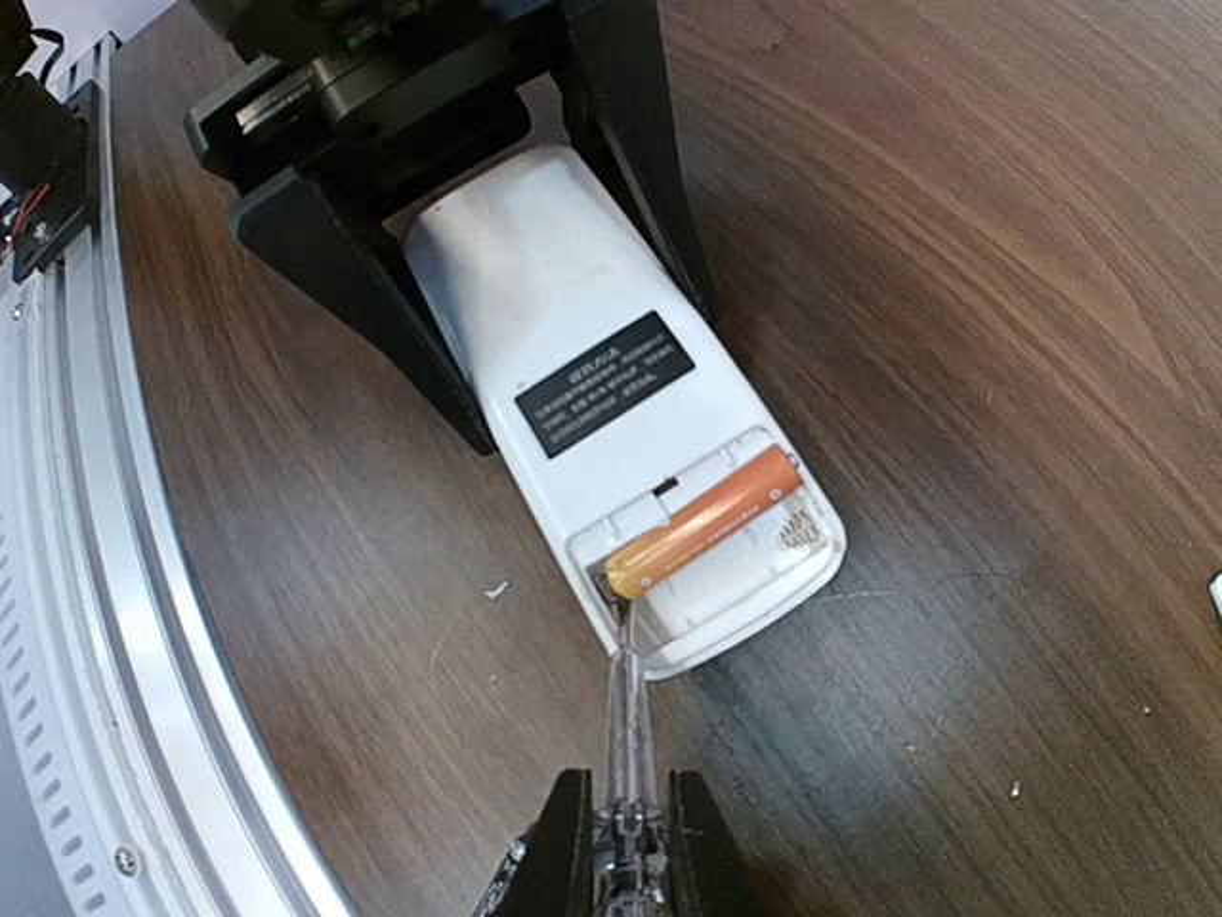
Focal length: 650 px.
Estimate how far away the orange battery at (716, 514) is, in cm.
12.9
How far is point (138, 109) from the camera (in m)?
0.282
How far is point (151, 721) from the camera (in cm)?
15.6
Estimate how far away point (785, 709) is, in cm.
13.5
